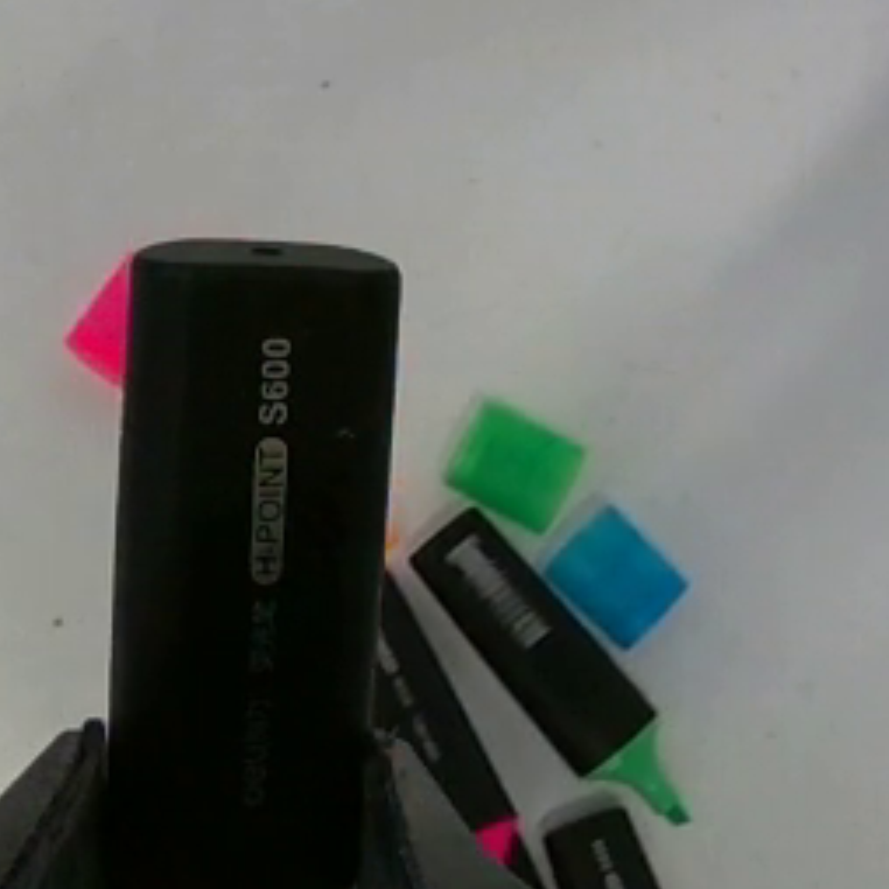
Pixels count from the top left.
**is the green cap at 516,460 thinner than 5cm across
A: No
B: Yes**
B: Yes

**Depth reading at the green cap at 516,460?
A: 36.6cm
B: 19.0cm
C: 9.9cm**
A: 36.6cm

